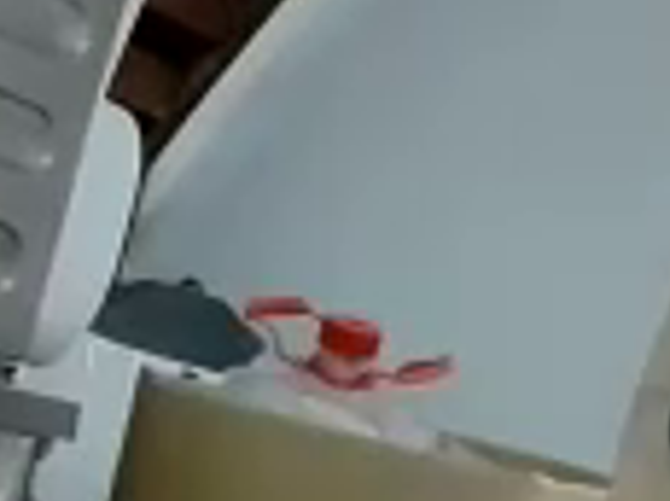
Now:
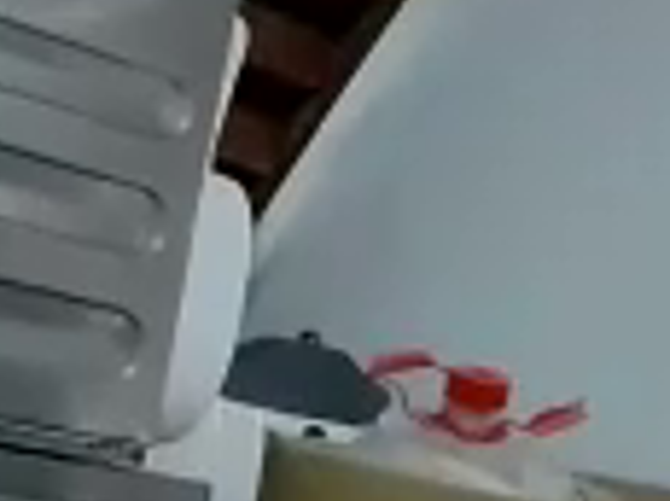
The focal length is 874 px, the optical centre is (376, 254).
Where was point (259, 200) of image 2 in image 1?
[152, 143]
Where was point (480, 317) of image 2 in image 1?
[359, 271]
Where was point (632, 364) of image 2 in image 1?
[501, 326]
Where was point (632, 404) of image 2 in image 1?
[496, 363]
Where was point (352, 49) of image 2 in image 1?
[258, 4]
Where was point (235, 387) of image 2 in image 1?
[112, 324]
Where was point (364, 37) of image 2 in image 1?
out of view
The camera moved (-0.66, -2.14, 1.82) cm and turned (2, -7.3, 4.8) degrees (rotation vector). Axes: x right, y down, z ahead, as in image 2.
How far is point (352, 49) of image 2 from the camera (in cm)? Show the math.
In image 1: (258, 4)
Lens distortion: small
Without the rotation = (258, 4) rotated by (-2, 7.3, -4.8) degrees = (352, 45)
Disparity in y = 45 - 49 = -4 px, too small to triangulate
Depth ≈ 205.1 cm
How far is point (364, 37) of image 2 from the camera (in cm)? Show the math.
In image 1: out of view, so can't triangulate
Depth ≈ 202.5 cm
